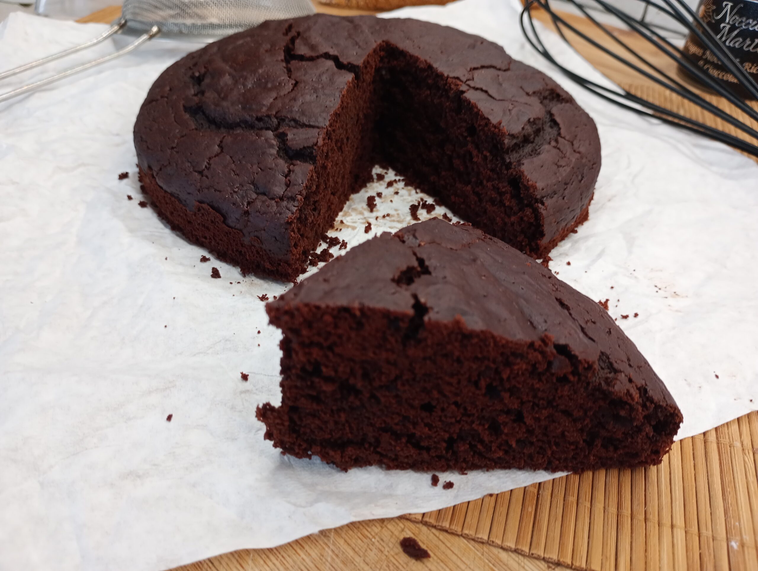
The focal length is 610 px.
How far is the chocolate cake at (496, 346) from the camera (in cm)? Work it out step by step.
Endpoints: (256, 413), (683, 418)
Physical span ~ 12.9 cm
Span in the image = sqrt((683 - 256)**2 + (418 - 413)**2) = 427 px
Depth = focal length * physical span / span in the image = 610 * 12.9 / 427 = 18.4 cm
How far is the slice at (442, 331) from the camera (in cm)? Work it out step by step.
Endpoints: (258, 407), (683, 418)
Physical span ~ 12.8 cm
Span in the image = sqrt((683 - 258)**2 + (418 - 407)**2) = 425 px
Depth = focal length * physical span / span in the image = 610 * 12.8 / 425 = 18.4 cm
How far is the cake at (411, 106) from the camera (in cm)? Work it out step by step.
Endpoints: (139, 167), (596, 126)
Physical span ~ 22.0 cm
Span in the image = sqrt((596 - 139)**2 + (167 - 126)**2) = 459 px
Depth = focal length * physical span / span in the image = 610 * 22.0 / 459 = 29.2 cm
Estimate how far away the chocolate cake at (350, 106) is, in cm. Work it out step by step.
Endpoints: (139, 162), (594, 121)
Physical span ~ 21.9 cm
Span in the image = sqrt((594 - 139)**2 + (162 - 121)**2) = 457 px
Depth = focal length * physical span / span in the image = 610 * 21.9 / 457 = 29.2 cm
